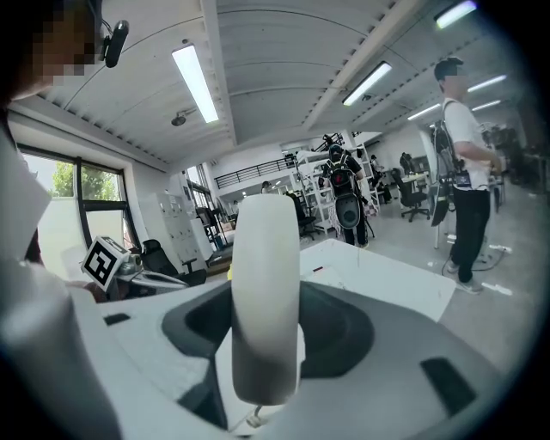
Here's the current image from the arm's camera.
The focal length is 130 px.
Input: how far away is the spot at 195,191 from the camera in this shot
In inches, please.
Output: 166
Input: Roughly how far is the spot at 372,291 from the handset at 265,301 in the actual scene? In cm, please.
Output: 43
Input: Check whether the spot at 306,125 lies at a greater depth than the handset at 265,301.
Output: Yes
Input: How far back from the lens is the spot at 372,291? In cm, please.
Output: 31
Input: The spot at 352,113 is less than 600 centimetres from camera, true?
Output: Yes
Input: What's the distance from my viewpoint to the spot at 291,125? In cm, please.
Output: 291
